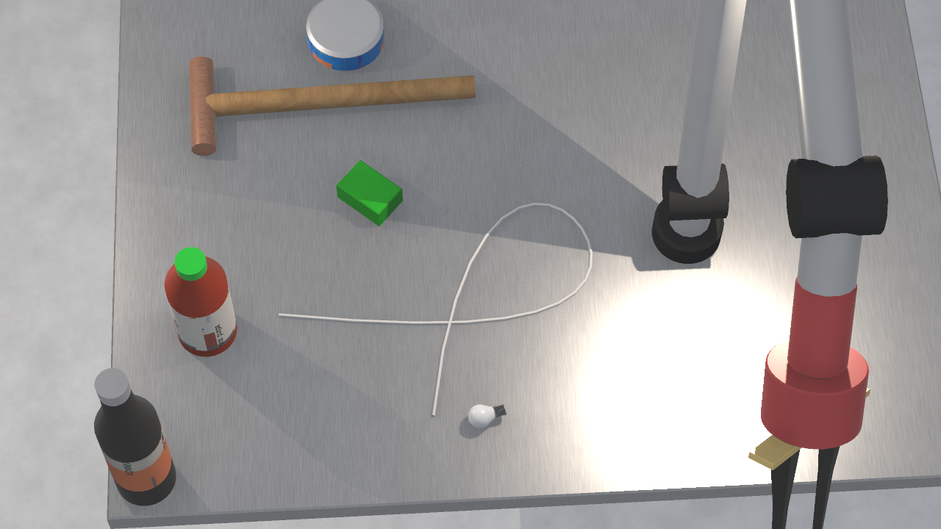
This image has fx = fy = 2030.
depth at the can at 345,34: 2.2 meters.
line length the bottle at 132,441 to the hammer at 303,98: 0.5 meters.
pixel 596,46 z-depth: 2.3 meters.
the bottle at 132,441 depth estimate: 1.9 meters.
